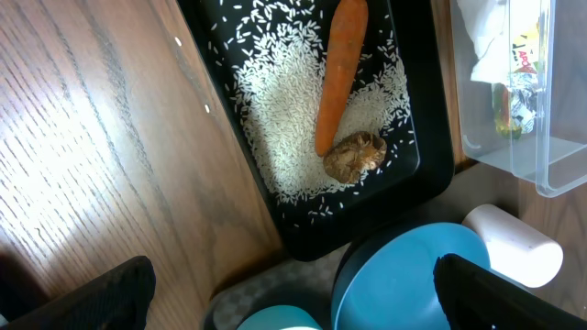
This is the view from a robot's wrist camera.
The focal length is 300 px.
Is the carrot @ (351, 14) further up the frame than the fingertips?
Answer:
yes
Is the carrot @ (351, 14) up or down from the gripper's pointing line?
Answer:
up
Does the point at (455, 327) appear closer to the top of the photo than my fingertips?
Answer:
no
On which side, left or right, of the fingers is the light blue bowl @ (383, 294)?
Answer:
right
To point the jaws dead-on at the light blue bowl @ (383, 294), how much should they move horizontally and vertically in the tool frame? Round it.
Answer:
11 centimetres to the right; 24 centimetres down
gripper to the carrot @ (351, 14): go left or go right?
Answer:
right
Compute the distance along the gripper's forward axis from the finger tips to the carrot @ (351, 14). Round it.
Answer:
19 centimetres
